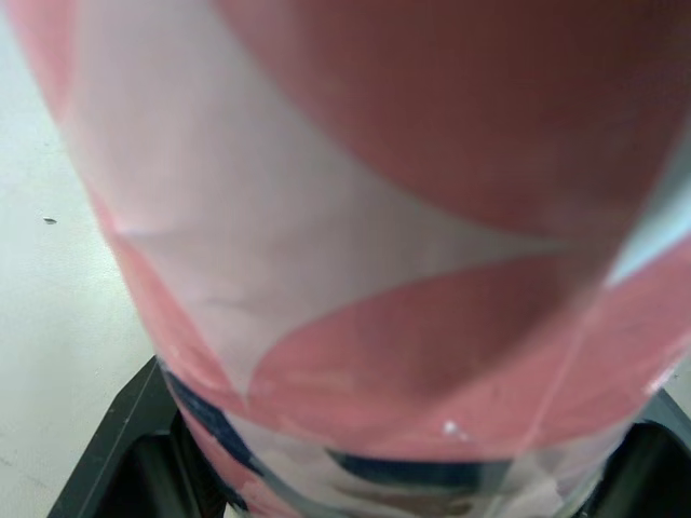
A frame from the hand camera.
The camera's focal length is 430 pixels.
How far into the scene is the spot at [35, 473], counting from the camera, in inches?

About 3.8 in.

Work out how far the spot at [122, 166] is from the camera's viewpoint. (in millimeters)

About 65 mm.

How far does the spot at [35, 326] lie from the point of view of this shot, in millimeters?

About 107 mm.

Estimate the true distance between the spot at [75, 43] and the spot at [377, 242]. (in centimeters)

About 5.3 cm.

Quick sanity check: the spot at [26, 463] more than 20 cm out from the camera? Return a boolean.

False

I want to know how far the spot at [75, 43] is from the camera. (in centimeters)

About 6.1 cm.

